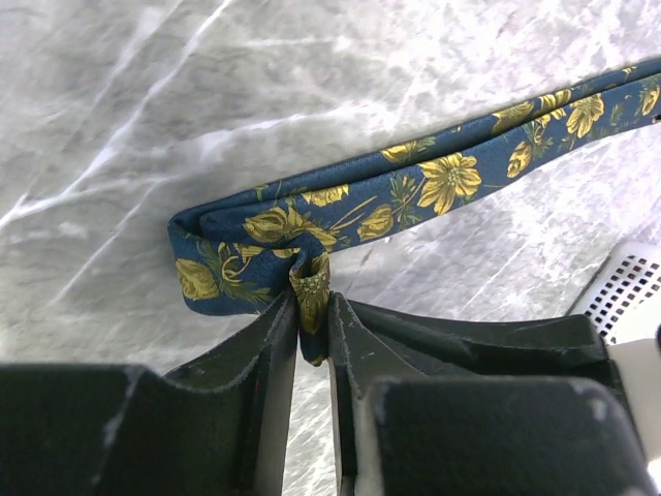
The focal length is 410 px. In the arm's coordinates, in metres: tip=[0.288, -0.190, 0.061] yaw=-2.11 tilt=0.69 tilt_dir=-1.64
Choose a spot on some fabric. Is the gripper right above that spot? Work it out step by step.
Fabric: pixel (260, 240)
Going straight down, the gripper lands at: (298, 284)
Error right in the picture ~ -0.001 m
Error up in the picture ~ 0.005 m
Picture right, in the arm's axes = (cos(yaw), sin(yaw)) = (cos(-2.11), sin(-2.11)) = (-0.513, -0.858)
Picture up, in the arm's axes = (-sin(yaw), cos(yaw)) = (0.858, -0.513)
Move = error right * picture right + error up * picture up = -0.001 * (-0.513, -0.858) + 0.005 * (0.858, -0.513) = (0.005, -0.002) m
New position = tip + move = (0.288, -0.190) + (0.005, -0.002) = (0.293, -0.192) m
Length of the move = sqrt(0.005**2 + (-0.002)**2) = 0.005 m
Lined up (within 0.02 m)? 0.005 < 0.02, so yes
